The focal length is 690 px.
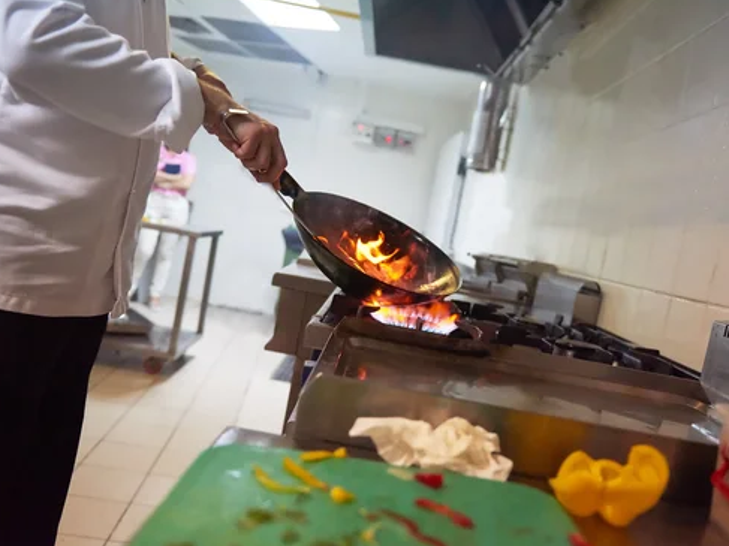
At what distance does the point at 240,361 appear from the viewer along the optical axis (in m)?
3.82

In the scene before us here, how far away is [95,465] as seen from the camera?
2.17m

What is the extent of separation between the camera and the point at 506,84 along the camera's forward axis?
291 centimetres

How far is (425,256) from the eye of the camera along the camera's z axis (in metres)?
1.24

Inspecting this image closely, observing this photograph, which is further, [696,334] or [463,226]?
[463,226]

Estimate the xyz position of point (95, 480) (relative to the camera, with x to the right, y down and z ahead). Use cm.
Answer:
(-80, 62, 207)

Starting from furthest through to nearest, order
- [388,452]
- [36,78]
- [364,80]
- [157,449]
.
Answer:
[364,80], [157,449], [36,78], [388,452]

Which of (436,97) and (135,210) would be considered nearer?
(135,210)

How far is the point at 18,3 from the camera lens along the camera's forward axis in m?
0.78

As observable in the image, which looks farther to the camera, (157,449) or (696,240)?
(157,449)

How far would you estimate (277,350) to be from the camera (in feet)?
5.17

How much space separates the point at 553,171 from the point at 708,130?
1017mm

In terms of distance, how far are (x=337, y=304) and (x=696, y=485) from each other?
63cm

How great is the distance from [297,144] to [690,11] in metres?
4.12

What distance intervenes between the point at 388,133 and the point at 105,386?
2986mm

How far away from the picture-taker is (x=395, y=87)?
512cm

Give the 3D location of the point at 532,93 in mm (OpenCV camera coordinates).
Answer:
(678, -727, 2760)

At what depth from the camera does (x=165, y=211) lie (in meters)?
4.40

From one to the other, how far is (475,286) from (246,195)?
3661 mm

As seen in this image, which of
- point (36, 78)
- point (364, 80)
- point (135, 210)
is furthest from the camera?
point (364, 80)

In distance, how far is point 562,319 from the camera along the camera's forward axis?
1523mm

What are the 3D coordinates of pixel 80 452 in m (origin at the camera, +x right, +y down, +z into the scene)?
(-0.92, 0.58, 2.25)

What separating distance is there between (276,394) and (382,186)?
242cm
